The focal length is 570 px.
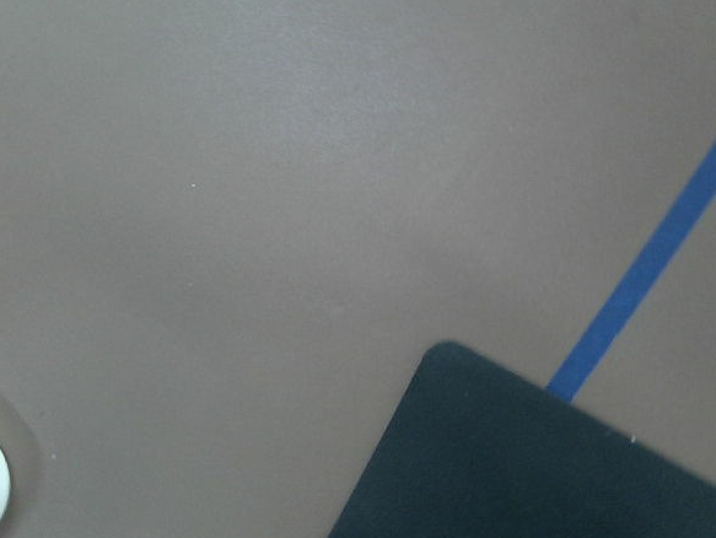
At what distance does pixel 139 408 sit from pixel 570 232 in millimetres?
201

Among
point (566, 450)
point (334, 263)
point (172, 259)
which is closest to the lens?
point (566, 450)

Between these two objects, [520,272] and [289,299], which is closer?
[520,272]

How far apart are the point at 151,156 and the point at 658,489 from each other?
0.254 m

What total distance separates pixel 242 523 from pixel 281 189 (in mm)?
144

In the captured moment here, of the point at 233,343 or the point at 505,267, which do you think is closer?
the point at 505,267

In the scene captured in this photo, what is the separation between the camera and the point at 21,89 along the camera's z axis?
11.55 inches

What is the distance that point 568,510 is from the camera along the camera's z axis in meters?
0.209

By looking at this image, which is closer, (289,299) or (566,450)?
(566,450)

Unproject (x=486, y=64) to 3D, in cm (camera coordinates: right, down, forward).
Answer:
(5.3, -8.5, 23.4)

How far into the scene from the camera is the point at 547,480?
0.212m

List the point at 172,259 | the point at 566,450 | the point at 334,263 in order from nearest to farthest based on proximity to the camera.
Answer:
the point at 566,450
the point at 334,263
the point at 172,259

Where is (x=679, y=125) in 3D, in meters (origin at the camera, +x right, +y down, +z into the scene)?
(0.122, -0.054, 0.214)

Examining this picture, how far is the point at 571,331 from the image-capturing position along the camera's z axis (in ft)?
0.709

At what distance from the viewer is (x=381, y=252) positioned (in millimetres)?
235

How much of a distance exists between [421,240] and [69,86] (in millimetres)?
197

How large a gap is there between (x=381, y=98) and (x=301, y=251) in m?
0.074

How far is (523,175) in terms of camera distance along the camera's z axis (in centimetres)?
22.6

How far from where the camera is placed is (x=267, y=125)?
0.835 ft

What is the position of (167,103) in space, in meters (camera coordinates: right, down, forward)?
(-0.090, -0.078, 0.270)

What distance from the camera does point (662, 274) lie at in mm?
210

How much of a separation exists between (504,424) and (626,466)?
0.149ft

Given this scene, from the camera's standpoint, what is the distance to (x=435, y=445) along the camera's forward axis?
0.224 metres
